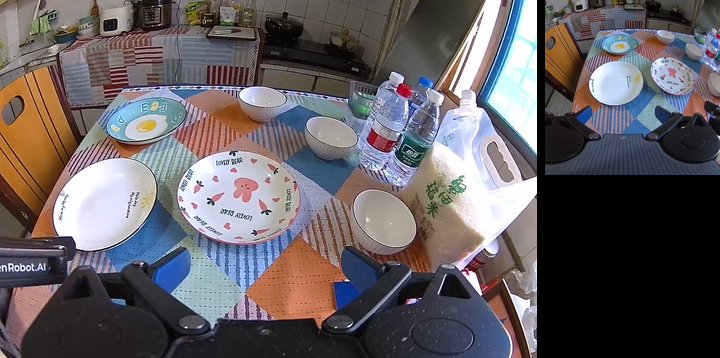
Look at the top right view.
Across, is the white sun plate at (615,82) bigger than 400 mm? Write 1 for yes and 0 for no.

0

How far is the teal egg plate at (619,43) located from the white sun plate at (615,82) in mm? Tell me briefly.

About 275 mm apart.

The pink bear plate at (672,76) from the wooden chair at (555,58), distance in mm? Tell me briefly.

I'd say 575 mm.

